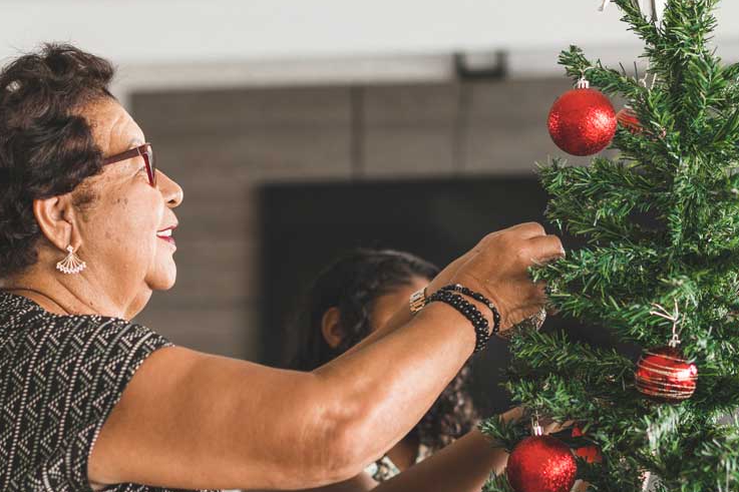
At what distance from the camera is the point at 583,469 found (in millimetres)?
1149

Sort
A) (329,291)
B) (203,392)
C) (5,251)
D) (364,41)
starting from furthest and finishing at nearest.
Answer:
1. (364,41)
2. (329,291)
3. (5,251)
4. (203,392)

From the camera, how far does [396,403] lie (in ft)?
3.37

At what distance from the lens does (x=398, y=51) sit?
4929 millimetres

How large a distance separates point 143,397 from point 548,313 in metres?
0.40

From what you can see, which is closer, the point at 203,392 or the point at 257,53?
the point at 203,392

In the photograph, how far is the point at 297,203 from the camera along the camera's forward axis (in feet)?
17.2

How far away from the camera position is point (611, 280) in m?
1.11

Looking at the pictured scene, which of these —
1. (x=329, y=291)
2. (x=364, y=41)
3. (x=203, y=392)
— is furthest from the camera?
(x=364, y=41)

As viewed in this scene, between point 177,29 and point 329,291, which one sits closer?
point 329,291

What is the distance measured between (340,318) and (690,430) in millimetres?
814

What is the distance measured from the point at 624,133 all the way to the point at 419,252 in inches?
156

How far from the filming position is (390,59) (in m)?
5.07

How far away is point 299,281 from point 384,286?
3.43 metres

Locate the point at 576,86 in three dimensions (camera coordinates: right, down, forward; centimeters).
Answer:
(20, -16, 117)

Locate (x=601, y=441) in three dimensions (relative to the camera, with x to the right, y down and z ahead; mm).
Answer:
(221, 187, 1144)

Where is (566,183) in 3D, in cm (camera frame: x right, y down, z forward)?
(19, -6, 113)

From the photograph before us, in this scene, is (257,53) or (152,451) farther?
(257,53)

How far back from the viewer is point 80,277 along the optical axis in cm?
122

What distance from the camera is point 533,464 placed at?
43.8 inches

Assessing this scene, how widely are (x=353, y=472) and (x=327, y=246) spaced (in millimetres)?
4183

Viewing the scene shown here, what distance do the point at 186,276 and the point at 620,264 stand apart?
4.33 m

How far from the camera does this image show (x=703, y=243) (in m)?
1.10
